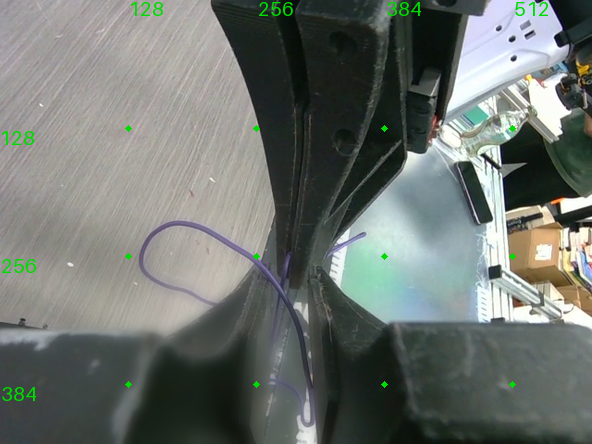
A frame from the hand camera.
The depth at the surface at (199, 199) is 443 millimeters.
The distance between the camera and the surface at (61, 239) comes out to 347 millimeters.
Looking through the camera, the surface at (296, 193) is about 140 millimeters away.
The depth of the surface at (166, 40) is 490 millimeters.
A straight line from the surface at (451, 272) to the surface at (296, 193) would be 630 millimeters long.
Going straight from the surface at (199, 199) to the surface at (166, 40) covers 232 millimeters.
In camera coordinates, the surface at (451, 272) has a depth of 687 millimeters.
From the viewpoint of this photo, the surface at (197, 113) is 480 millimeters away.
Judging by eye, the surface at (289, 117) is 120 millimeters from the camera.
